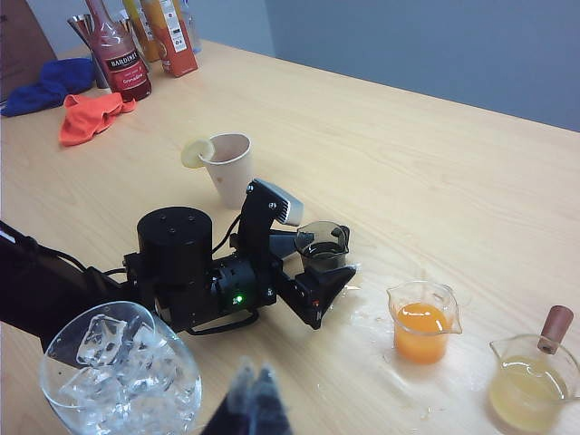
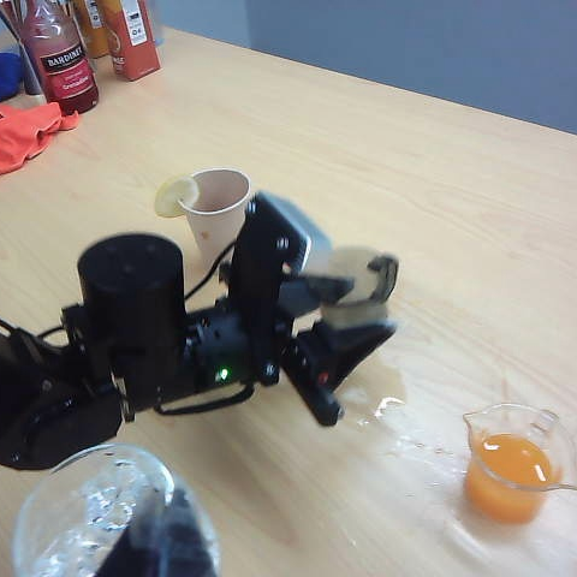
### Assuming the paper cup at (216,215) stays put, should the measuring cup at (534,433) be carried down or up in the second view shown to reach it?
up

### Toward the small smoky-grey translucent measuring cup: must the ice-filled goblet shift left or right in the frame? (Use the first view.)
right

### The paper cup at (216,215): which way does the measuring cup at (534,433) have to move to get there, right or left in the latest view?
left

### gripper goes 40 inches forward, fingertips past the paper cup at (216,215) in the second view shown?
yes

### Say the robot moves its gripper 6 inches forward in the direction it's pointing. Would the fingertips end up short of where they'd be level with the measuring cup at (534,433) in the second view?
yes

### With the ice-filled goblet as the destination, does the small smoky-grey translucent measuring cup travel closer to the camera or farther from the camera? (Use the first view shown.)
closer

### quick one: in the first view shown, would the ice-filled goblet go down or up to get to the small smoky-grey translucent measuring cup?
up

